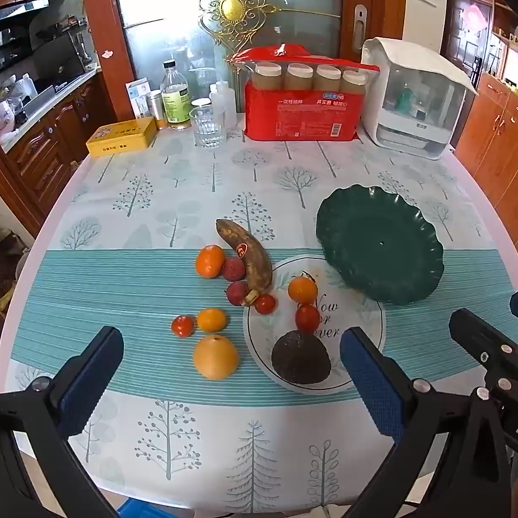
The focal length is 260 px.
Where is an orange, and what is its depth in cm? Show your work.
Location: (210, 260)
Endpoints: (204, 277), (216, 245)
Apparent size = √((216 - 204)² + (277 - 245)²) = 34 px
True size ≈ 4.6 cm
Distance from the camera = focal length × true size / apparent size = 260 × 4.6 / 34 = 35.2 cm
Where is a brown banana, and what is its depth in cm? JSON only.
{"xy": [250, 250], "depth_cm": 35.7}
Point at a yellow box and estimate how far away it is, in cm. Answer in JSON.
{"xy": [125, 136], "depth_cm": 57.4}
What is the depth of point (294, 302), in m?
0.35
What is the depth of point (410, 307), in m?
0.32
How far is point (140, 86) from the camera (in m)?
0.60
